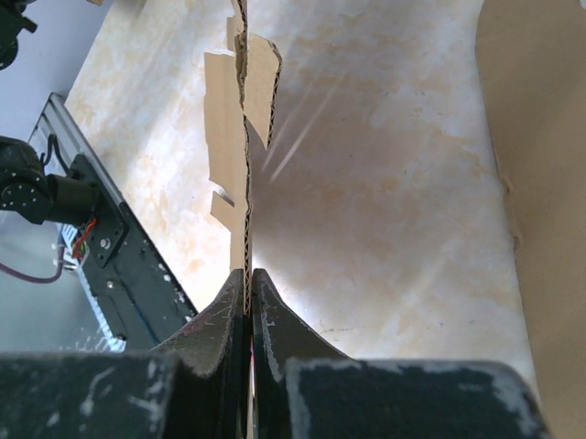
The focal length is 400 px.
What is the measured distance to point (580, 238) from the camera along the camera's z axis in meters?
0.233

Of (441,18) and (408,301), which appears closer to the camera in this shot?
(408,301)

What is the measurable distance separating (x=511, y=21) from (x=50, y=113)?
0.717 metres

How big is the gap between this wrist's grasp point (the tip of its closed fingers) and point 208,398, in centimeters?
10.3

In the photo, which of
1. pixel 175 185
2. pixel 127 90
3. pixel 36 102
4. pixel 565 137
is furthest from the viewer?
pixel 36 102

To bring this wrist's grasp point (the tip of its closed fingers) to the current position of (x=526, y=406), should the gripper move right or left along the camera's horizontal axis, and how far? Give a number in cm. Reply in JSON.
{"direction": "right", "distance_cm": 3.5}

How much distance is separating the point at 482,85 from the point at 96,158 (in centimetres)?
50.7

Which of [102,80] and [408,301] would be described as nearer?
[408,301]

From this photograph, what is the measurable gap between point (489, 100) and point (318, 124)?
133 millimetres

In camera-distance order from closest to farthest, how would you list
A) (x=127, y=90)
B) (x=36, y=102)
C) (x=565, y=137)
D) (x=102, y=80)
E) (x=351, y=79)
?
(x=565, y=137) < (x=351, y=79) < (x=127, y=90) < (x=102, y=80) < (x=36, y=102)

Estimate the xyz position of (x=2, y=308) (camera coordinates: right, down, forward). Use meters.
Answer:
(-0.516, 0.159, 0.657)

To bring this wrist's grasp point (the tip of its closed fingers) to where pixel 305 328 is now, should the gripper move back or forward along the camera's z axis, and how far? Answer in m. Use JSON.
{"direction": "back", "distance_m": 0.057}

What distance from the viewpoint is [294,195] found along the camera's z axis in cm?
35.0

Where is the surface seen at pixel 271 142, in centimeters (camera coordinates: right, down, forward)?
(-2.1, -7.3, 37.5)

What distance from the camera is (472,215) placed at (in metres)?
0.267

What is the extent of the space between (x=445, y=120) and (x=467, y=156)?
1.26 inches

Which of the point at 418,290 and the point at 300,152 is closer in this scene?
the point at 418,290

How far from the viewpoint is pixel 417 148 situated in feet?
0.971

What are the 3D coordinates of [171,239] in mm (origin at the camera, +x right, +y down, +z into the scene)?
(-136, 22, 434)

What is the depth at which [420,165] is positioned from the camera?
29.3 centimetres

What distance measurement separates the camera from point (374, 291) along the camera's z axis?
11.59 inches

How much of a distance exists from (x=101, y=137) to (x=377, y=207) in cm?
45.0

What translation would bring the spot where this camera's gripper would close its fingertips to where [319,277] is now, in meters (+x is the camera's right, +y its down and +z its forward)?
(0.036, 0.025, 0.174)

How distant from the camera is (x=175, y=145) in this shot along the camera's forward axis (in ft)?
1.510

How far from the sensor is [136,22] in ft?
1.847

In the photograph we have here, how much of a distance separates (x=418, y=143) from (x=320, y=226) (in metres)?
0.099

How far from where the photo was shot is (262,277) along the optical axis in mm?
132
